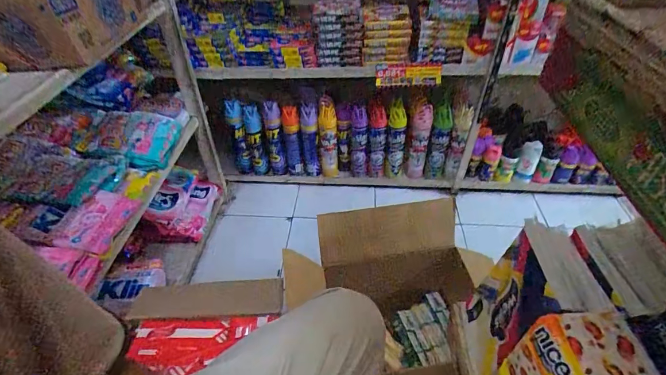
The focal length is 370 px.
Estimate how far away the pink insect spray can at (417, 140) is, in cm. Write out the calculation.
Edges: (424, 102), (414, 178)
True size ≈ 29.8 cm
Apparent size = √((424 - 414)² + (178 - 102)²) = 77 px
Depth = focal length · true size / apparent size = 370 · 29.8 / 77 = 143.2 cm
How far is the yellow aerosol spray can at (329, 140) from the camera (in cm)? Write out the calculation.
Edges: (326, 95), (329, 177)
True size ≈ 32.9 cm
Apparent size = √((329 - 326)² + (177 - 95)²) = 82 px
Depth = focal length · true size / apparent size = 370 · 32.9 / 82 = 148.5 cm
